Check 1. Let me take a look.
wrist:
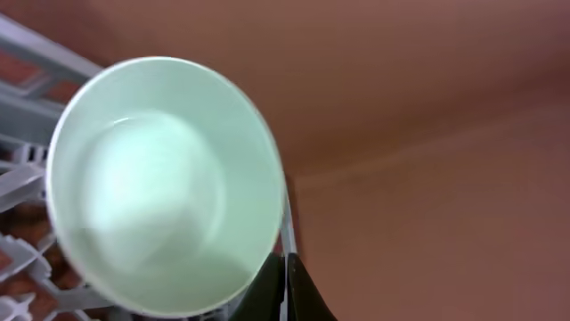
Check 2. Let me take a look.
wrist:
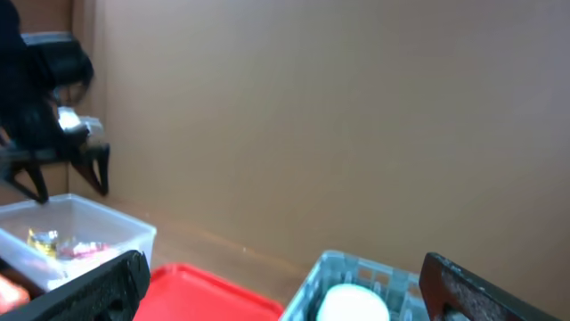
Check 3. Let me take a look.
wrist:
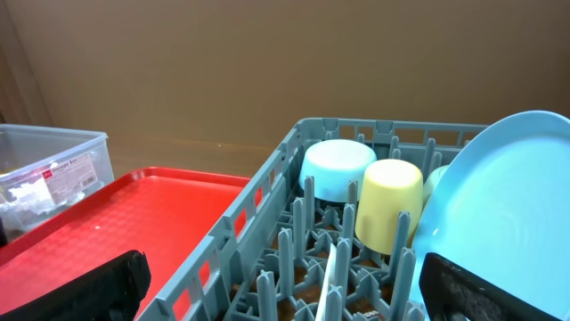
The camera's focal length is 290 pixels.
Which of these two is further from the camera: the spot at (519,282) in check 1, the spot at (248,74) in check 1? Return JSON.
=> {"answer": "spot at (519,282) in check 1"}
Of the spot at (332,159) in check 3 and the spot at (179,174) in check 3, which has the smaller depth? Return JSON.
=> {"answer": "spot at (332,159) in check 3"}
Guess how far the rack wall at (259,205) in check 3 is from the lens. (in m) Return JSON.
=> {"answer_m": 0.343}
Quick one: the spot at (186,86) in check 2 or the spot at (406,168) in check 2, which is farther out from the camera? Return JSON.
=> {"answer": "spot at (186,86) in check 2"}
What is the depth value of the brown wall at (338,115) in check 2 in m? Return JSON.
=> {"answer_m": 0.647}
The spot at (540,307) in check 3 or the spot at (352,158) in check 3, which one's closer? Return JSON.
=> {"answer": "spot at (540,307) in check 3"}
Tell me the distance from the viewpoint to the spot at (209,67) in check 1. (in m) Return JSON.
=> {"answer_m": 0.261}
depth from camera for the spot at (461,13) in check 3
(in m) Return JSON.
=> {"answer_m": 0.471}
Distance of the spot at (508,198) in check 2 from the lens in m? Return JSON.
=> {"answer_m": 0.531}
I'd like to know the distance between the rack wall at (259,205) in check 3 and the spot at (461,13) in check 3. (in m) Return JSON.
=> {"answer_m": 0.455}
